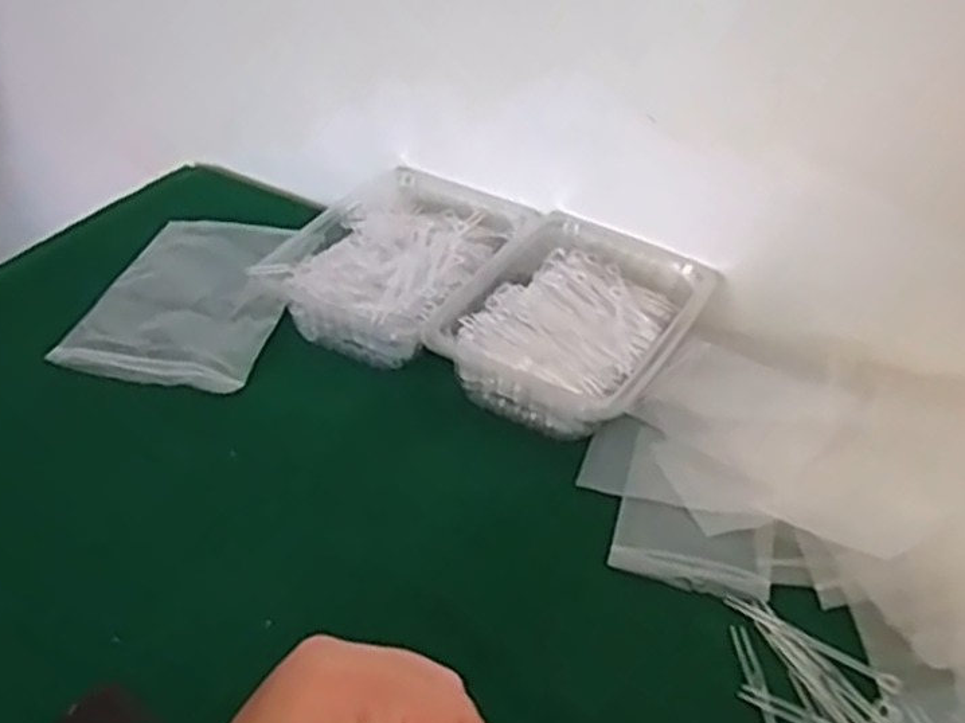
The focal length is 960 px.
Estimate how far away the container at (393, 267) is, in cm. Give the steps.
Endpoints: (307, 340), (463, 186)
Actual span ~ 15.2 cm
Span in the image = sqrt((463 - 307)**2 + (340 - 186)**2) = 219 px
Distance from the camera = focal length * actual span / span in the image = 960 * 15.2 / 219 = 66.6 cm
